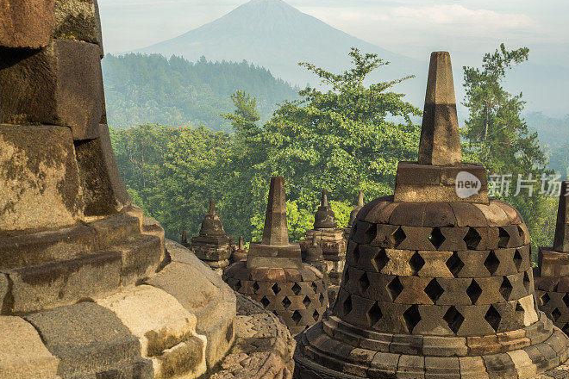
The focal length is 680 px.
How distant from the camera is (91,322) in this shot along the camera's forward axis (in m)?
2.79

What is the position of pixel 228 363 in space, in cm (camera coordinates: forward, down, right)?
(331, 84, -27)

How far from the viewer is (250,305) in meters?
4.61

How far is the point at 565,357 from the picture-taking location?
6987 mm

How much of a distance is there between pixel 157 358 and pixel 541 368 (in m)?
5.04

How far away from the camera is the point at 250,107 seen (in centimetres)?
4904

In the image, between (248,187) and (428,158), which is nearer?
(428,158)

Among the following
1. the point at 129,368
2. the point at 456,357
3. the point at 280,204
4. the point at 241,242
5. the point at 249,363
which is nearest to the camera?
the point at 129,368

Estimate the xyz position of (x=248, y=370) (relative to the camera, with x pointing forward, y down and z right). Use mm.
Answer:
(3201, 850, -167)

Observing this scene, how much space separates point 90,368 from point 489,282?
496 cm

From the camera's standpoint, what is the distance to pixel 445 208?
6.88m

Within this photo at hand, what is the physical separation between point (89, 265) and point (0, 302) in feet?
1.31

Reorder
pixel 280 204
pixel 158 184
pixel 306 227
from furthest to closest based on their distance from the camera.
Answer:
1. pixel 158 184
2. pixel 306 227
3. pixel 280 204

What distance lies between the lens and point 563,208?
438 inches

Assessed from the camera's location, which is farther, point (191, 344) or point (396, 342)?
point (396, 342)

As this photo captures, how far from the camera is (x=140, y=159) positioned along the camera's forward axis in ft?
189

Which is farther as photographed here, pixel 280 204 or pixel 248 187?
pixel 248 187

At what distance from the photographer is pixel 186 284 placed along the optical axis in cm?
346

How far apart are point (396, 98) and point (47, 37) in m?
32.9

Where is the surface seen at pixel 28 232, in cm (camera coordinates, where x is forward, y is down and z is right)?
(290, 18, -108)

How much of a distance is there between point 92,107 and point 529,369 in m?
5.12

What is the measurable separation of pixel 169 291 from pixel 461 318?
4.18 meters

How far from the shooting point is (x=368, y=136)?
3370 cm
